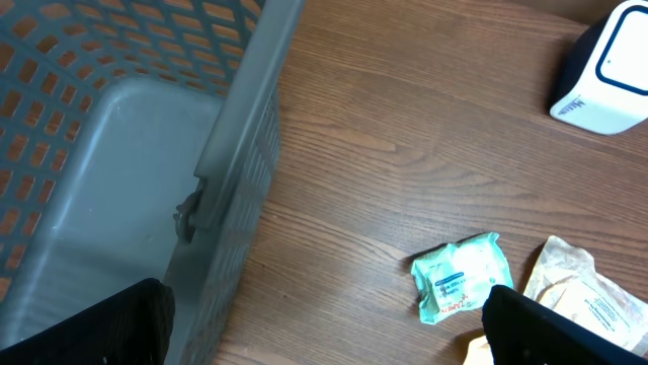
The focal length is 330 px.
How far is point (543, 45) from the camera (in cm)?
44.0
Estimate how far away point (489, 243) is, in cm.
37.4
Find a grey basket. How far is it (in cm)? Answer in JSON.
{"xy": [127, 70], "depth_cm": 38.2}
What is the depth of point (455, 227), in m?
0.399
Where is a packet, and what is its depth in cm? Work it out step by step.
Pixel: (458, 272)
Endpoints: (419, 290), (507, 262)
Size in the image = √((507 − 419)² + (290 − 262)²) = 92 px
True size ≈ 10.5 cm
Distance = focal length × true size / size in the image = 330 × 10.5 / 92 = 37.7 cm
